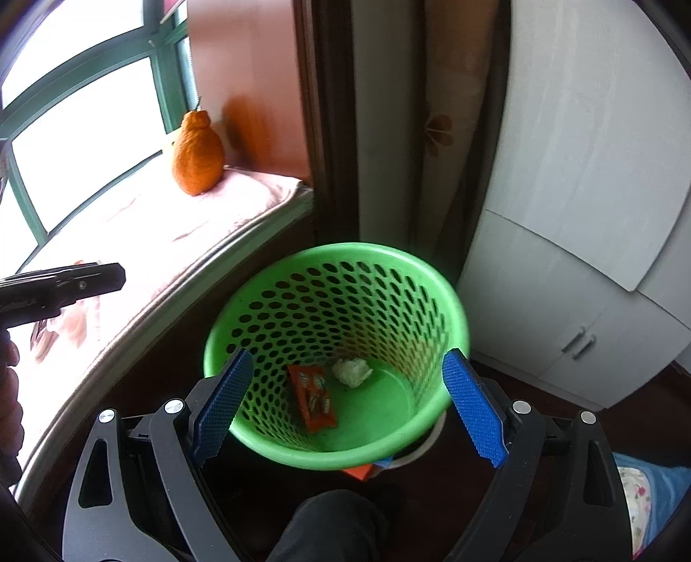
> Compute the depth of the crumpled white tissue at x=352, y=372 in camera coordinates. [cm]
42.3 centimeters.
> What's the z-distance of the orange wrapper at x=312, y=398 from the camera, in cm?
38.8 centimeters.
> Between the green perforated basket at x=336, y=251 and the orange wrapper at x=312, y=398, how far is it, in cm?
23.1 centimeters.
> between the surface at x=465, y=227 and the green perforated basket at x=336, y=251 which is further from camera
The surface at x=465, y=227.
> Using depth, how far is the crumpled white tissue at x=352, y=372 from the surface at x=433, y=365, in cm?
16.7 centimeters.
> What distance is the surface at x=295, y=320 from the camera at, in cm?
38.7 centimeters.
> Find the distance between the surface at x=187, y=348 and the camera. [cm]
27.6 centimeters.
